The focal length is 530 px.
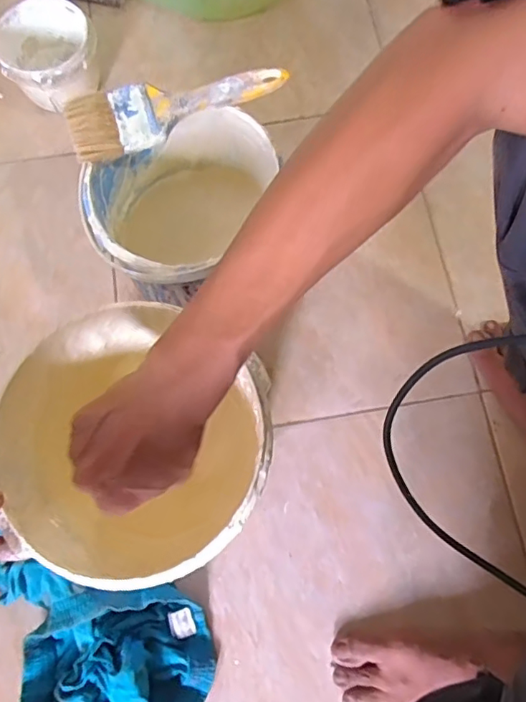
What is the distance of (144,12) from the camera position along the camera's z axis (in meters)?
0.712

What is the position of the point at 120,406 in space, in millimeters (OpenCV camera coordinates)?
(-90, 35, 331)

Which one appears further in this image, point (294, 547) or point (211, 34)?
point (211, 34)

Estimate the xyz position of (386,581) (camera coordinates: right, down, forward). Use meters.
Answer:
(0.124, 0.232, 0.534)

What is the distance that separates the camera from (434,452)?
561mm

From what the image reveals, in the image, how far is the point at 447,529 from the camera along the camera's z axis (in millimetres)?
553

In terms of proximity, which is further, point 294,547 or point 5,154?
point 5,154

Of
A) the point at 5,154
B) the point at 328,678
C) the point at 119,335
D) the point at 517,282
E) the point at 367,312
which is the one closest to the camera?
the point at 517,282

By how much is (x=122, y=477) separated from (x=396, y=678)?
0.346m

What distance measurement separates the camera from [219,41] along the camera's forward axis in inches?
27.57

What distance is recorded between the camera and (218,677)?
1.683 ft

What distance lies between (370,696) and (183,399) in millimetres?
379

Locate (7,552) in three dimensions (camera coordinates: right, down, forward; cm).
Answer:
(-18.3, 14.4, 37.8)

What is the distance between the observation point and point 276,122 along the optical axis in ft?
2.236

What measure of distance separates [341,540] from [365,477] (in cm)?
6.9

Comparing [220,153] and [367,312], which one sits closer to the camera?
[220,153]

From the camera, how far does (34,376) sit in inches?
16.21

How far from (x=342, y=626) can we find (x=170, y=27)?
761mm

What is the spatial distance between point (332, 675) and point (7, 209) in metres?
0.635

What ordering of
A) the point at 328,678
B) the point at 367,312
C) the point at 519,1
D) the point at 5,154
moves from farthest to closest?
the point at 5,154 → the point at 367,312 → the point at 328,678 → the point at 519,1

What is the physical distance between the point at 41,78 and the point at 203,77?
8.51 inches

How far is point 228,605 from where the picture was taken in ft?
1.742

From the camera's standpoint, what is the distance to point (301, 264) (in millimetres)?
290
